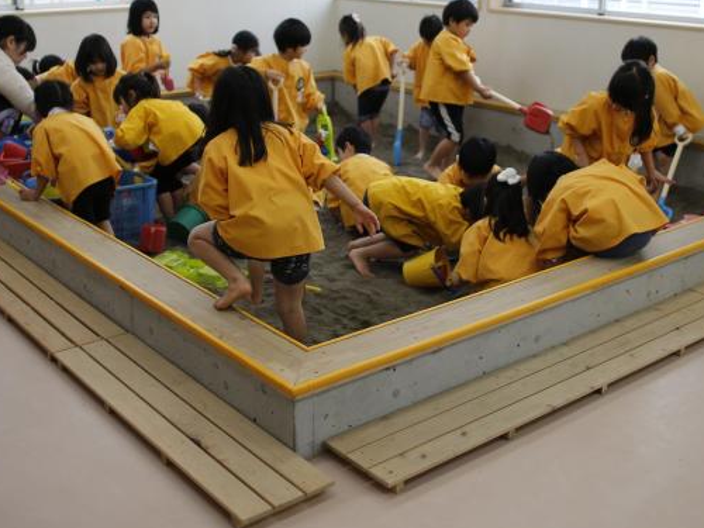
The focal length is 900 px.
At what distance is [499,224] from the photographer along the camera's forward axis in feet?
12.7

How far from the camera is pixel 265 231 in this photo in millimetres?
3102

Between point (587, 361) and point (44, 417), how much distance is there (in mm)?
1931

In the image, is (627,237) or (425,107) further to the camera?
(425,107)

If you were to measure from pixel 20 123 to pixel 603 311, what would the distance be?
14.0 feet

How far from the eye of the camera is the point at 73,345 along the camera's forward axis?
11.4 ft

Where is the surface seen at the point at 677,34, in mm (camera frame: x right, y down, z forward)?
(2237, -1574, 6049)

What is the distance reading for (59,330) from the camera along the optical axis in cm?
361

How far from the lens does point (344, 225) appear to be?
204 inches

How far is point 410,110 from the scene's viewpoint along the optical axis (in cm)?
809

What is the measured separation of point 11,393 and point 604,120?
3.10m

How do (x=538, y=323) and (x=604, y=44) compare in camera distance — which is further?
(x=604, y=44)

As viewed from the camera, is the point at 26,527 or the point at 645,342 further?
the point at 645,342

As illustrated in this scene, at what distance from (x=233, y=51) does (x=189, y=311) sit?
305 cm

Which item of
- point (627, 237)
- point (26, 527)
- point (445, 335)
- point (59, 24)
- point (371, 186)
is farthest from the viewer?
point (59, 24)

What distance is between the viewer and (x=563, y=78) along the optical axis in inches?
270

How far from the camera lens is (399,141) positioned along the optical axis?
22.2 ft

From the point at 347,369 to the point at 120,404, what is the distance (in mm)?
797

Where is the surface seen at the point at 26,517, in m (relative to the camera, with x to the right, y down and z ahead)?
(-0.90, 0.70, 2.55)

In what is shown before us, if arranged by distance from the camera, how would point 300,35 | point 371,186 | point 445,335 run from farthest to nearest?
point 300,35 > point 371,186 > point 445,335

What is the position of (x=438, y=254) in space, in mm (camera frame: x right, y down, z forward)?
(410, -49, 4242)

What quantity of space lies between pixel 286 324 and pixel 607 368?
3.96 ft

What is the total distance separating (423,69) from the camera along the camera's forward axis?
6.48m
